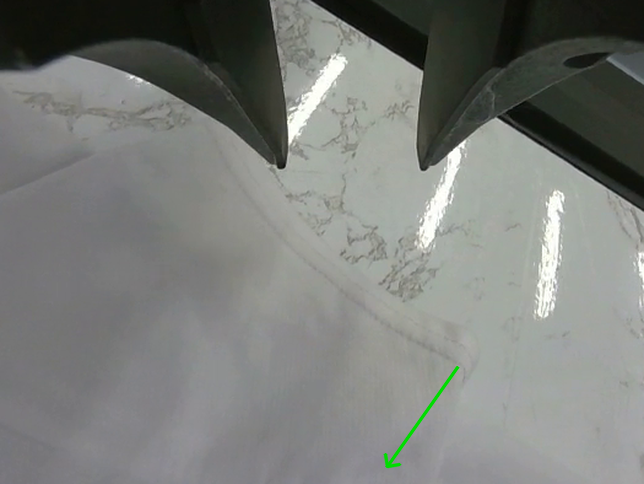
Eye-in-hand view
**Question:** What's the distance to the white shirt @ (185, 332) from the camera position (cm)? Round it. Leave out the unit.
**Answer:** 17

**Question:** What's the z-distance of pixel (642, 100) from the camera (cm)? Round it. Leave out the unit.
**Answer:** 37

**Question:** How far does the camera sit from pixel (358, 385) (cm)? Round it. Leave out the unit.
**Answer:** 19

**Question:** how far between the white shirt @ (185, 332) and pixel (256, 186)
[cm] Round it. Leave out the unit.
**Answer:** 7

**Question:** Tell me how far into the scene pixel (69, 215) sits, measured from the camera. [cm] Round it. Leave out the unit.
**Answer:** 18

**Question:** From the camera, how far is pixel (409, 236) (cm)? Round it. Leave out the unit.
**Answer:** 23

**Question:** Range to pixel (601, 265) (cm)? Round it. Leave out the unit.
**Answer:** 27

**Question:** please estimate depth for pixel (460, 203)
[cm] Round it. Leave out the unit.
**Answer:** 25

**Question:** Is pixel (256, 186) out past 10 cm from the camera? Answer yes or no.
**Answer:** yes

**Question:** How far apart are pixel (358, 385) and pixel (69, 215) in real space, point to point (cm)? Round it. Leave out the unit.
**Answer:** 13

